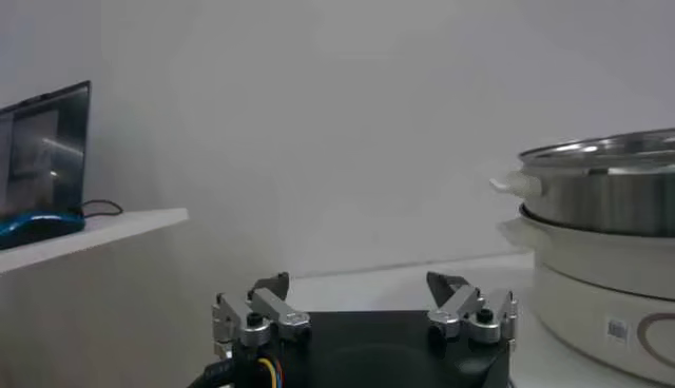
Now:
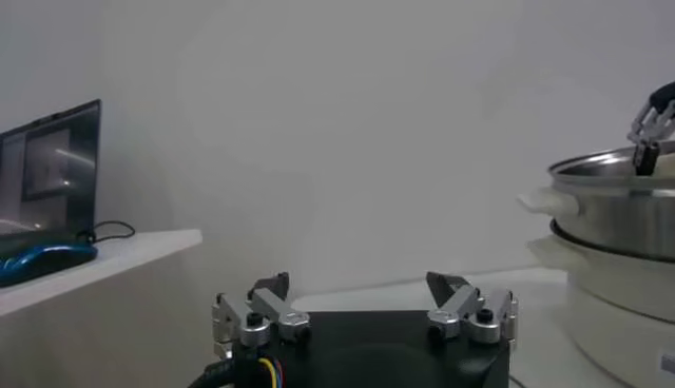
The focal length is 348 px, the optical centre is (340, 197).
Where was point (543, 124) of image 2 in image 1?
[522, 118]
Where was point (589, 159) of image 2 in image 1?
[556, 149]
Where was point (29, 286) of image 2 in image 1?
[17, 250]
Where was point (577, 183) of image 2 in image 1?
[542, 165]
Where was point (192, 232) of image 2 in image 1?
[179, 210]
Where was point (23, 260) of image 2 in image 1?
[11, 227]
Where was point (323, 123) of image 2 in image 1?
[310, 112]
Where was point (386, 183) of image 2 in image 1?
[370, 172]
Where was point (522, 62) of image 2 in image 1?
[503, 57]
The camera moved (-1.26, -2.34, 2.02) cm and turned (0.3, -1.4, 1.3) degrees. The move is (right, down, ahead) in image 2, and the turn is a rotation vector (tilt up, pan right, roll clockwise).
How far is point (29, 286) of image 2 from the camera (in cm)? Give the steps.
In image 1: (17, 250)
Lens distortion: small
Corrected for the turn = (17, 250) rotated by (-0.3, 1.4, -1.3) degrees = (33, 258)
Disparity in y = 258 - 286 = -28 px
Pixels from centre = 258 - 197 = 61 px
Depth = (focal length * move down - pixels from centre * move ahead) / disparity = (348 * (-2.34) - 61 * 2.02) / (-28) = (-814.32 - 123.22) / (-28) = -937.54 / (-28) = 33.5 cm
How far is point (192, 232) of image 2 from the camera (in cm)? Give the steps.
In image 1: (179, 210)
Lens distortion: small
Corrected for the turn = (179, 210) rotated by (-0.3, 1.4, -1.3) degrees = (190, 215)
Disparity in y = 215 - 232 = -17 px
Pixels from centre = 215 - 197 = 18 px
Depth = (focal length * move down - pixels from centre * move ahead) / disparity = (348 * (-2.34) - 18 * 2.02) / (-17) = (-814.32 - 36.36) / (-17) = -850.68 / (-17) = 50.0 cm
